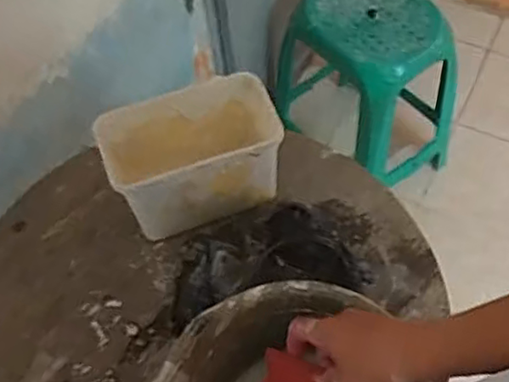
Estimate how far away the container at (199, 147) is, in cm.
76.4
